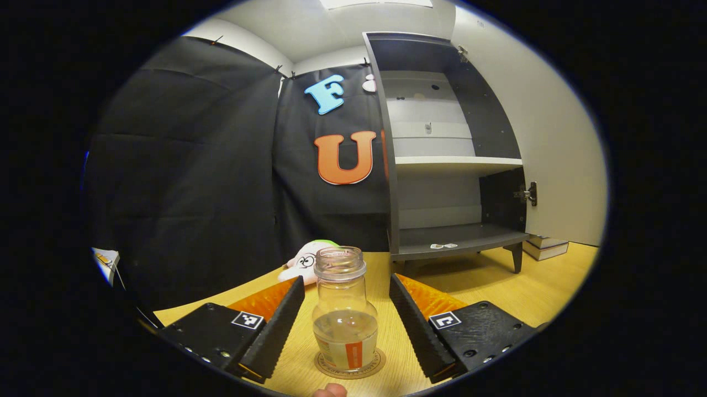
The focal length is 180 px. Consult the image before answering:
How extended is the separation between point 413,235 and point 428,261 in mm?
177

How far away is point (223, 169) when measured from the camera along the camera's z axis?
630 millimetres

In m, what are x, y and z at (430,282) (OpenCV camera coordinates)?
(0.210, 0.253, 0.393)

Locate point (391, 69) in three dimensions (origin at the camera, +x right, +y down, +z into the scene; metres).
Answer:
(0.178, -0.670, 0.582)

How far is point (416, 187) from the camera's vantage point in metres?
0.55

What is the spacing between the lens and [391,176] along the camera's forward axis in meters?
0.32

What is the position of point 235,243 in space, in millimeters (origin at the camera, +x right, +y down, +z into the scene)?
(-526, 230, 650)

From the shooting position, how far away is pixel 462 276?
379mm

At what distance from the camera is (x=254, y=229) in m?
0.73

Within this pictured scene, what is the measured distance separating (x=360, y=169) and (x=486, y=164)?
546 mm

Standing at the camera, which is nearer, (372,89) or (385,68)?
(385,68)

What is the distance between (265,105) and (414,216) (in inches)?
38.93

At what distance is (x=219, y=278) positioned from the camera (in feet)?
1.84

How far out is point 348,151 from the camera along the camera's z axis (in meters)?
0.80

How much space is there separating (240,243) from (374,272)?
1.972 ft

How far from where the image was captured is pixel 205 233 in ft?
1.81

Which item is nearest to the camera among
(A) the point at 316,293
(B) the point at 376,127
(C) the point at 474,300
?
(C) the point at 474,300

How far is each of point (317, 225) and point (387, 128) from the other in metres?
0.63

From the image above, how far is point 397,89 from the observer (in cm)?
58.1

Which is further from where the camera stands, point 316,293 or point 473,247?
point 316,293

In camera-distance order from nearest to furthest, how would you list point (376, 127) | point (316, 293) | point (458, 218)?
point (316, 293)
point (458, 218)
point (376, 127)

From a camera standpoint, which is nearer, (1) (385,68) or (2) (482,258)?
(2) (482,258)

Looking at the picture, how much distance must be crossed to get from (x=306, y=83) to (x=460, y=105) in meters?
0.94
